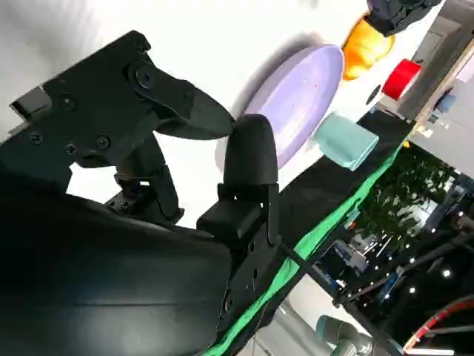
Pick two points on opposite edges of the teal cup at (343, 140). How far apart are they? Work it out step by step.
Real size ≈ 8.3 cm
Opposite edges: (332, 160), (355, 122)
Size in pixels = √((355 − 332)² + (160 − 122)²) = 44 px
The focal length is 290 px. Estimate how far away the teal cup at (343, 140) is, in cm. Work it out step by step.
Distance = focal length × real size ÷ size in pixels = 290 × 8.3 ÷ 44 = 54.7 cm
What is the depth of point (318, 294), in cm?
154.9
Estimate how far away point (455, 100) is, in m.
2.106
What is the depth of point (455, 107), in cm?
215.0
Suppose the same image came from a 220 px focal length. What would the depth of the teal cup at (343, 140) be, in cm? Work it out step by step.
Distance = focal length × real size ÷ size in pixels = 220 × 8.3 ÷ 44 = 41.5 cm
